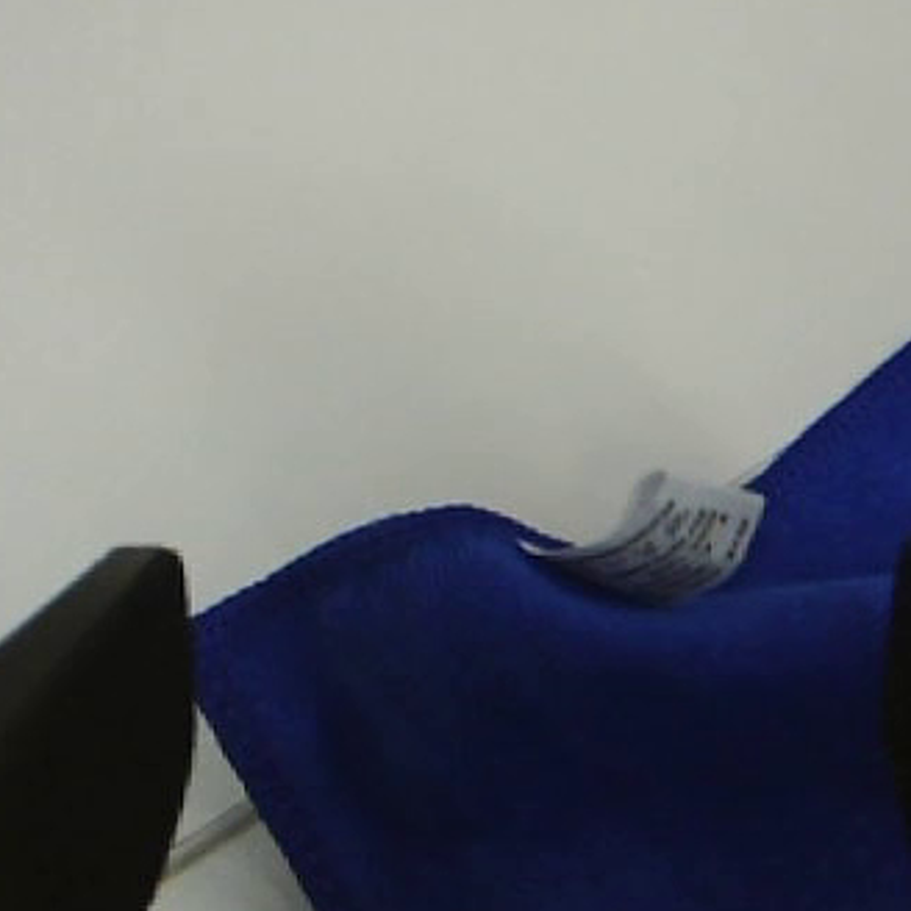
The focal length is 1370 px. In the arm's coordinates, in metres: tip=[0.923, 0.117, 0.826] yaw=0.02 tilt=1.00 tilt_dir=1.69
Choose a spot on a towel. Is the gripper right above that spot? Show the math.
Towel: pixel (542, 787)
Where the gripper would land: (615, 885)
Error right in the image: about -0.010 m
Error up in the image: about 0.012 m
Image right, in the arm's axes = (cos(yaw), sin(yaw)) = (cos(0.02), sin(0.02)) = (1.000, 0.020)
Image up, in the arm's axes = (-sin(yaw), cos(yaw)) = (-0.020, 1.000)
Move = error right * image right + error up * image up = -0.010 * (1.000, 0.020) + 0.012 * (-0.020, 1.000) = (-0.010, 0.012) m
Target = tip + move = (0.923, 0.117) + (-0.010, 0.012) = (0.913, 0.129) m
Distance to move = sqrt((-0.010)^2 + 0.012^2) = 0.016 m
Lined up (within 0.02 m)? 0.016 < 0.02, so yes
